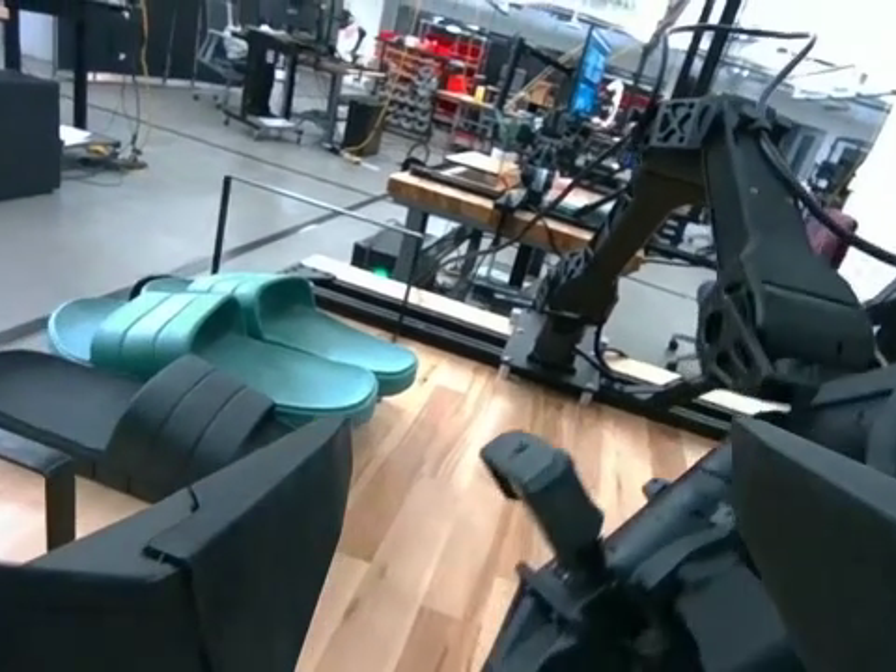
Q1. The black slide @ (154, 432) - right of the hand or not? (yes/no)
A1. no

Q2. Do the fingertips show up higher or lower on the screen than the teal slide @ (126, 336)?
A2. lower

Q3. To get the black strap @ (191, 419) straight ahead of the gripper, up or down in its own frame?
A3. down

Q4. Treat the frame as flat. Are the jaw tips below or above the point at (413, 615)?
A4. above

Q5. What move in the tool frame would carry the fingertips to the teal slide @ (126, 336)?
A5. 28.0cm left; 9.0cm down; 31.2cm forward

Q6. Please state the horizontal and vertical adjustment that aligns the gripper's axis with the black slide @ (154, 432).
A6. 21.1cm left; 11.4cm down

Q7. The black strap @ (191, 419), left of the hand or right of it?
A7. left

